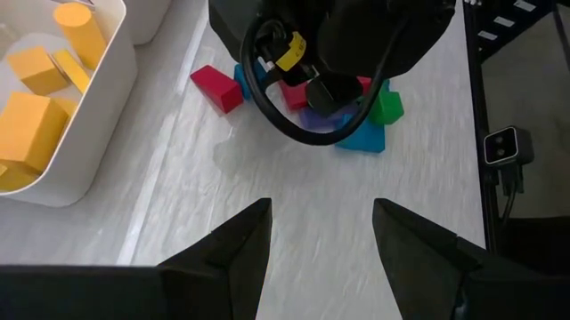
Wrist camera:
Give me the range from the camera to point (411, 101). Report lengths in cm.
40.6 centimeters.
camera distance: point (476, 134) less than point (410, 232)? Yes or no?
No.
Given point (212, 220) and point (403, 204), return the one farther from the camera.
Point (403, 204).
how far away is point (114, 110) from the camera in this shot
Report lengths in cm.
28.3 centimeters.
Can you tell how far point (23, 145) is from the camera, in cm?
22.9 centimeters.
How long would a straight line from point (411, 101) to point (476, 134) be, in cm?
10.7 centimeters.
